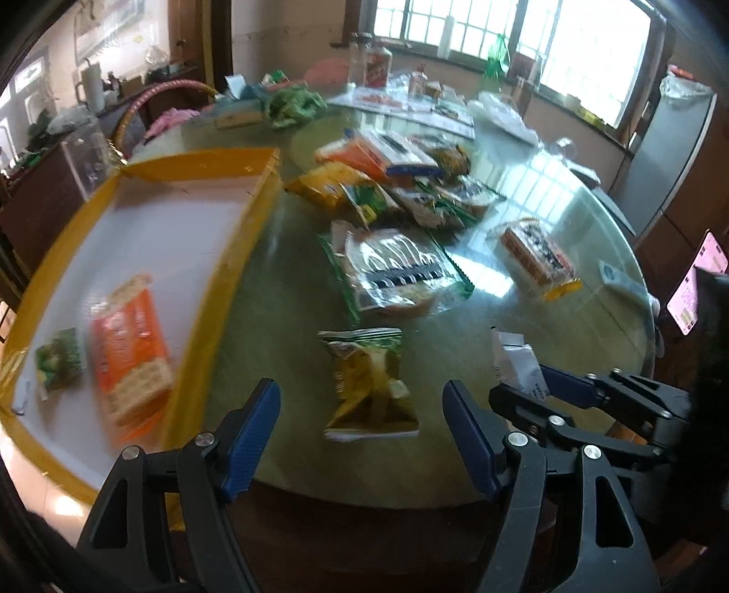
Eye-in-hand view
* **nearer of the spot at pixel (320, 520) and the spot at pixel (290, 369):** spot at pixel (320, 520)
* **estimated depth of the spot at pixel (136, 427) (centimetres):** 11.4
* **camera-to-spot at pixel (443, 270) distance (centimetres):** 20.4
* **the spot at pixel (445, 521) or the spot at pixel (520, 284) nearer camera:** spot at pixel (445, 521)
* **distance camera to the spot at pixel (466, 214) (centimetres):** 25.8
